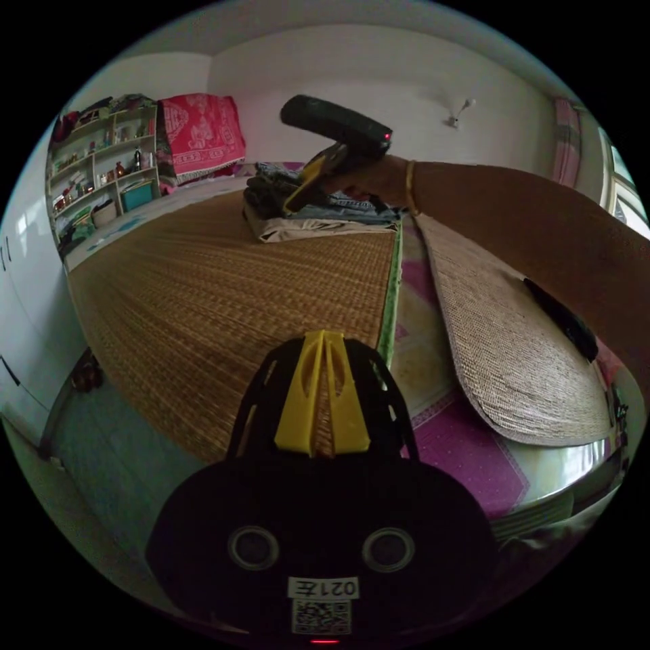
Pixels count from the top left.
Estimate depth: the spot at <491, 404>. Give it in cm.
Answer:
19.1
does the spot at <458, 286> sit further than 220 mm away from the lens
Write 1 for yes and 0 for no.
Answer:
1
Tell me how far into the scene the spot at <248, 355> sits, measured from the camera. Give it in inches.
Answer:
7.7
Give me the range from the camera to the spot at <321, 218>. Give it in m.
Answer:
0.416
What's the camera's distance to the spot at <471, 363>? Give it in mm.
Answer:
235
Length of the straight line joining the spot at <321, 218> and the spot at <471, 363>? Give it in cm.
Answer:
42.9
